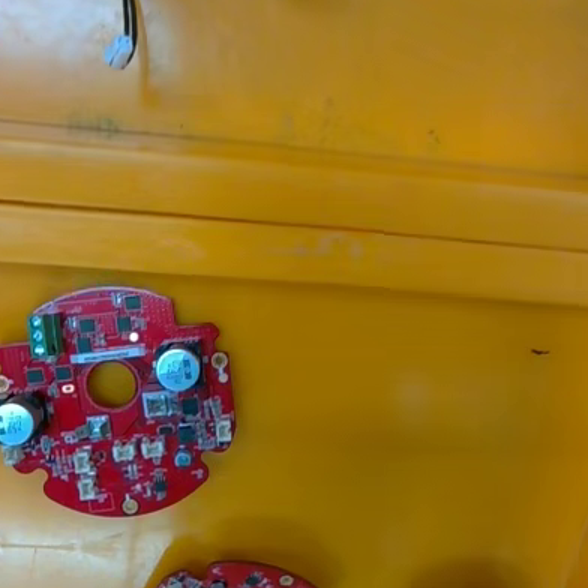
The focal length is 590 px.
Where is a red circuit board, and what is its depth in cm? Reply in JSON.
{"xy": [137, 456], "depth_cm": 23.4}
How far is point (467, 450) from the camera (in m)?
0.258
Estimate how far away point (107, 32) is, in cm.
19.2
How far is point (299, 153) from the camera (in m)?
0.207
